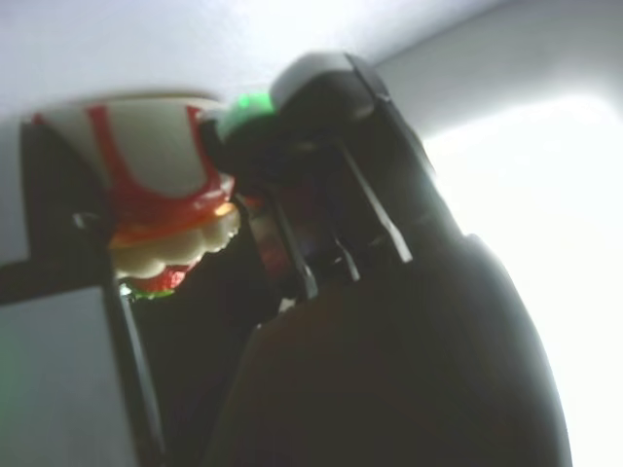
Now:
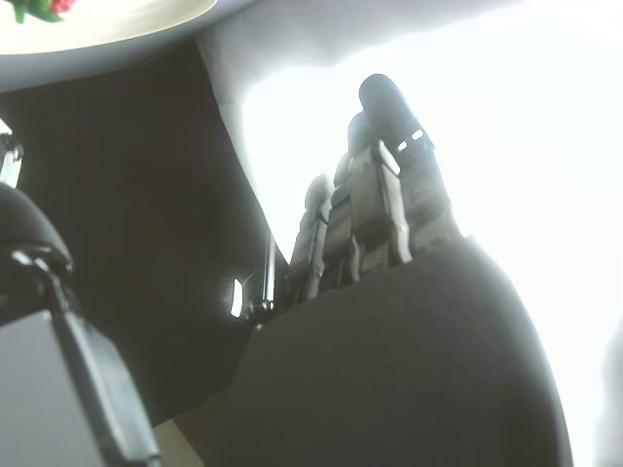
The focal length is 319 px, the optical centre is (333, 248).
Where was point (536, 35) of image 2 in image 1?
[518, 138]
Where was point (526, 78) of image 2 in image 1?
[514, 173]
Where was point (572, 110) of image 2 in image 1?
[562, 199]
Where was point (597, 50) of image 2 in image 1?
[575, 148]
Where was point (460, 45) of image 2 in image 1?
[451, 148]
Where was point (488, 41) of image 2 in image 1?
[475, 145]
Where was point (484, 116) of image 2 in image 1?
[480, 206]
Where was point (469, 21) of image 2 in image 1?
[457, 130]
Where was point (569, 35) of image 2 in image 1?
[547, 137]
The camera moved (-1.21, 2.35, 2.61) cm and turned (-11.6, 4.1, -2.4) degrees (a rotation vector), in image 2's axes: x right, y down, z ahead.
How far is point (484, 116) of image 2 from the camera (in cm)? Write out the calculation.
Match in image 1: (480, 206)
Lens distortion: small
Corrected for the turn = (480, 206) rotated by (11.6, -4.1, 2.4) degrees = (462, 146)
Shift in y = 146 - 116 = 30 px
Pixels from centre = 146 - 248 = -102 px
Depth = (focal length * move down - pixels from centre * move ahead) / shift = (319 * 2.35 - (-102) * 2.61) / 30 = (749.65 - (-266.22)) / 30 = 1015.87 / 30 = 33.9 cm
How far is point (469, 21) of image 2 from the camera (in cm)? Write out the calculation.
Match in image 1: (457, 130)
Lens distortion: small
Corrected for the turn = (457, 130) rotated by (11.6, -4.1, 2.4) degrees = (449, 60)
Shift in y = 60 - 21 = 39 px
Pixels from centre = 60 - 248 = -188 px
Depth = (focal length * move down - pixels from centre * move ahead) / shift = (319 * 2.35 - (-188) * 2.61) / 39 = (749.65 - (-490.68)) / 39 = 1240.33 / 39 = 31.8 cm
